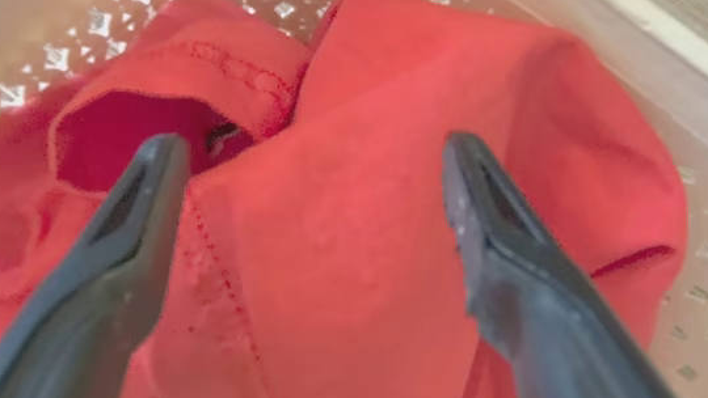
need distance the clothing at 337,301 to pixel 249,203
24mm
need distance pixel 706,238 to pixel 240,257
(A) 124mm
(B) 259mm
A
need distance pixel 293,98 to pixel 424,392
(A) 64mm
(B) 20mm
(C) 116mm
(D) 36mm
A
need distance pixel 700,123 to pixel 475,56
(A) 57mm
(B) 116mm
(C) 28mm
A
What distance separates the clothing at 337,301 from the camera?
(A) 190mm
(B) 301mm
(C) 121mm
(D) 77mm
C
Camera-to-pixel 249,203 range?
(A) 57mm
(B) 115mm
(C) 14mm
(D) 28mm
B
How far away from the viewer does pixel 293,98 sit?
(A) 190mm
(B) 287mm
(C) 433mm
(D) 126mm
D
Is pixel 475,56 more in the foreground than pixel 706,238?
(A) Yes
(B) No
A
